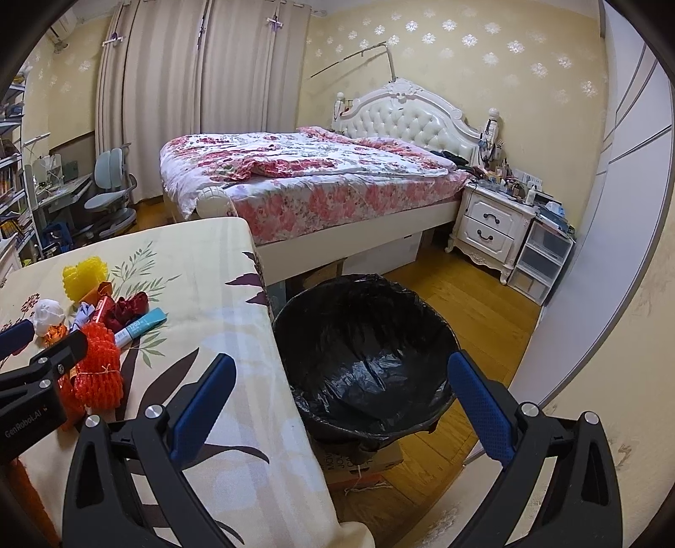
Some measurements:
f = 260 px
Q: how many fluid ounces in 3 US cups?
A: 3 US cups is 24 US fluid ounces.
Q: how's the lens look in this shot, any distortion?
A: Strong wide-angle distortion, dark corners
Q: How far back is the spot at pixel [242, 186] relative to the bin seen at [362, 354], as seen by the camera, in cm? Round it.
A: 25 cm
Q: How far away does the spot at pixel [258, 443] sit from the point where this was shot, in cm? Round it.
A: 16 cm
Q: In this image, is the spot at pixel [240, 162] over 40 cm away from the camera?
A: yes
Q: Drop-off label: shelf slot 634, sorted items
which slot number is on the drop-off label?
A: The drop-off label says slot 634.
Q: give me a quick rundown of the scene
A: It's a bedroom seen past the gripper jaws, with a covered table on the left and an open bin lined with a black bag in the middle. A large bed and a white nightstand sit behind them, and there's a desk and office chair by the curtains at the back left.
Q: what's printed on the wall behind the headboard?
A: It has rows of pale flower-like motifs on a yellowish-beige background.
